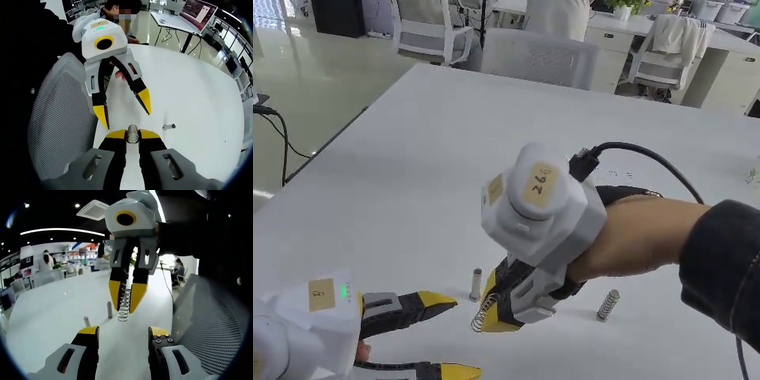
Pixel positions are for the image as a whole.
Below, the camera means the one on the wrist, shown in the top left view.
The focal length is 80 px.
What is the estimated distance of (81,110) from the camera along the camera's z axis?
0.661ft

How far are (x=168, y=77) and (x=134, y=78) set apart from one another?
0.202 meters

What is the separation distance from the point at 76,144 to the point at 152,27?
121.64 inches

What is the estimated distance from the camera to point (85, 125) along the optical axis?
0.682 ft

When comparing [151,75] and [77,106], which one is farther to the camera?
[151,75]

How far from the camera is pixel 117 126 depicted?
219mm

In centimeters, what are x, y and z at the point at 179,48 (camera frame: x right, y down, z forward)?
(126.7, -114.7, 162.9)

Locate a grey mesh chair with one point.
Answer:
(59, 118)

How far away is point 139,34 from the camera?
1.902 metres

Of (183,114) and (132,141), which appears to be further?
(183,114)

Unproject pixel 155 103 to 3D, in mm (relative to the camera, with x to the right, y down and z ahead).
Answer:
(80, 30, 247)

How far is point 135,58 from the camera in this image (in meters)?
0.341

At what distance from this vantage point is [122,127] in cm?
21.9

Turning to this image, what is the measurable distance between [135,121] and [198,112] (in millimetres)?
236

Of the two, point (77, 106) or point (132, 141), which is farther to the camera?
point (77, 106)

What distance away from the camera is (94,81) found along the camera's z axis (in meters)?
0.133

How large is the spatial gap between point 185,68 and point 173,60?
2.70 inches

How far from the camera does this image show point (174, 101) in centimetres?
24.7
